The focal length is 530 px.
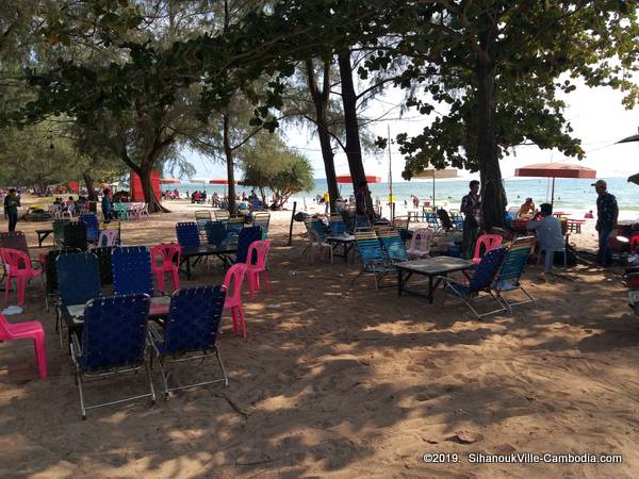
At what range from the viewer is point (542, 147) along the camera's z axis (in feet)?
40.3

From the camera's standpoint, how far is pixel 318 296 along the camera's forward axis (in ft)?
25.9

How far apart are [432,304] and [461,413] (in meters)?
3.40

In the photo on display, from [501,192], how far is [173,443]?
8981 millimetres

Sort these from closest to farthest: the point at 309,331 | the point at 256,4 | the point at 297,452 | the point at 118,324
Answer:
the point at 297,452, the point at 118,324, the point at 309,331, the point at 256,4

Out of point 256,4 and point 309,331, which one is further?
point 256,4

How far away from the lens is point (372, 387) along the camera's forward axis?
4.40 m

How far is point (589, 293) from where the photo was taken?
7.86 meters

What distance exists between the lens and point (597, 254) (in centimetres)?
1025

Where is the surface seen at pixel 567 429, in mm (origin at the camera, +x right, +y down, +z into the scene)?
(1671, 1283, 3586)

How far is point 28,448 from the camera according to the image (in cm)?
345

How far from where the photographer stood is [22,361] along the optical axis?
5.10m

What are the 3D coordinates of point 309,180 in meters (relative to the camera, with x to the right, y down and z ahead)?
(-0.86, -5.02, 45.09)

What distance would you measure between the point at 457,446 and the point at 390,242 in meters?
5.53

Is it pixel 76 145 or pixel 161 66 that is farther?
pixel 76 145

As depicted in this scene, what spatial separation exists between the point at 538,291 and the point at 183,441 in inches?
243

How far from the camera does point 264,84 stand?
18.5 m

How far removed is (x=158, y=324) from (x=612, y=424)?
14.6ft

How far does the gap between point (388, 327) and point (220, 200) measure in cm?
3509

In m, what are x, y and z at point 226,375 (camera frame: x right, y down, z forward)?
(-0.82, 1.19, 4.65)

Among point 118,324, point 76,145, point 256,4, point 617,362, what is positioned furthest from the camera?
point 76,145

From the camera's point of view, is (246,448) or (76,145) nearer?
(246,448)

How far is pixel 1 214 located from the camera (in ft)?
91.8
